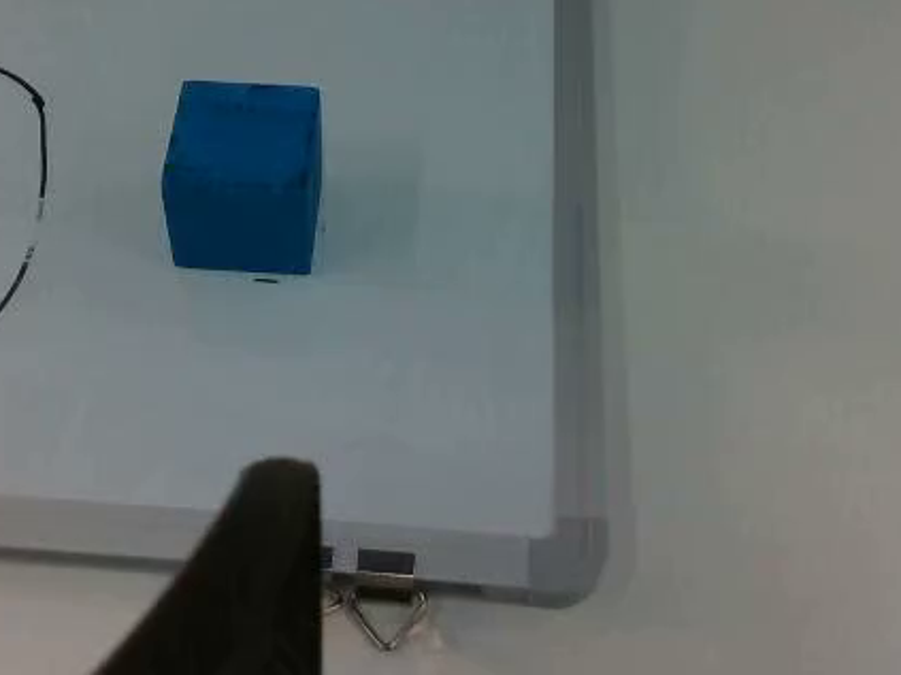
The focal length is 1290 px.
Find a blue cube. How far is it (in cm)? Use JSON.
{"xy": [243, 154], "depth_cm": 43.7}
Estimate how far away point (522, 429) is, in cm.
42.6
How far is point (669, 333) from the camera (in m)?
0.455
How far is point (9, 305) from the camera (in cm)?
46.1
